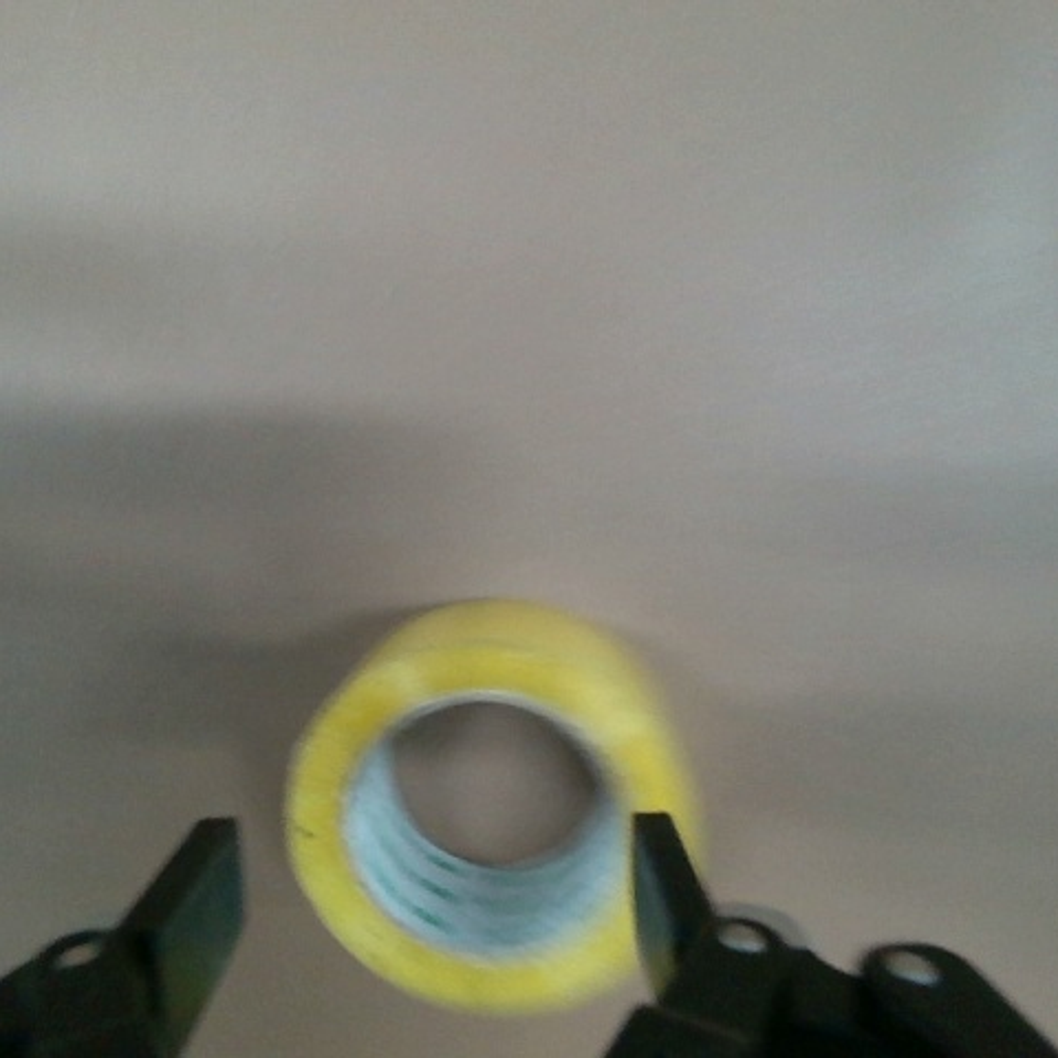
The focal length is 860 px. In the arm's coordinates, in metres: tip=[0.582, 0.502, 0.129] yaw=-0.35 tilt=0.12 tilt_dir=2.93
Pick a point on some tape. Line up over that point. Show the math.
Tape: pixel (516, 937)
Where the gripper would land: (503, 662)
Gap right in the image ≈ 0.008 m
Gap up in the image ≈ -0.069 m
Image right, in the arm's axes = (cos(yaw), sin(yaw)) = (cos(-0.35), sin(-0.35)) = (0.939, -0.343)
Image up, in the arm's axes = (-sin(yaw), cos(yaw)) = (0.343, 0.939)
Move = gap right * image right + gap up * image up = 0.008 * (0.939, -0.343) + (-0.069) * (0.343, 0.939) = (-0.016, -0.068) m
New position = tip + move = (0.582, 0.502) + (-0.016, -0.068) = (0.566, 0.434) m
Distance to move = sqrt((-0.016)^2 + (-0.068)^2) = 0.070 m
Lined up before the move (within 0.02 m)? 0.070 >= 0.02, so no
